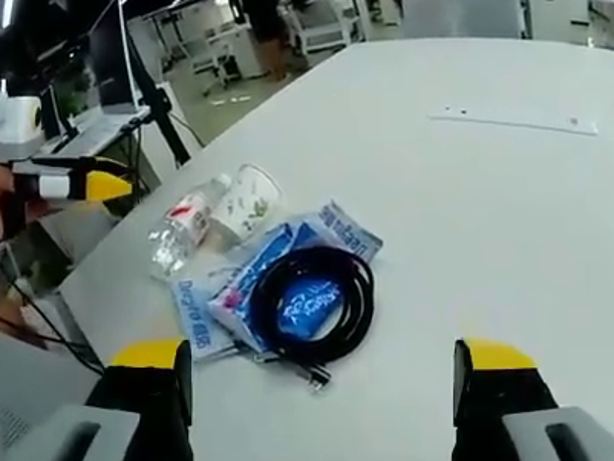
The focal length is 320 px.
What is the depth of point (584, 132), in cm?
36.0
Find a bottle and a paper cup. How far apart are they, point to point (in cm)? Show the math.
Bottle: at (178, 235), depth ≈ 38.1 cm
Paper cup: at (253, 196), depth ≈ 37.3 cm
Gap across the image ≈ 11.1 cm
Depth gap = 38.1 − 37.3 = 0.8 cm
Total distance = √(gap across the image² + depth gap²) = √(11.1² + 0.8²) = 11.1 cm
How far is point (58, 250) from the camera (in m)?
1.57
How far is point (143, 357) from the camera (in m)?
0.08
